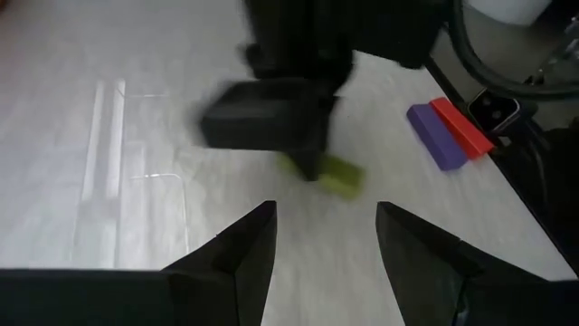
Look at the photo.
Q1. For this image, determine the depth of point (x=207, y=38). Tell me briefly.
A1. Estimated at 13.0 in.

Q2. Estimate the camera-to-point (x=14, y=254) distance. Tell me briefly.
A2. About 6.8 in from the camera.

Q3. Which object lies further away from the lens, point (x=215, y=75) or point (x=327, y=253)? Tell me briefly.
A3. That would be point (x=215, y=75).

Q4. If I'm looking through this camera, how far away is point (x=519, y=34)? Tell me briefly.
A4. About 96.1 in from the camera.

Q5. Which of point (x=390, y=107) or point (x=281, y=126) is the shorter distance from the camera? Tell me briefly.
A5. Looks like point (x=281, y=126).

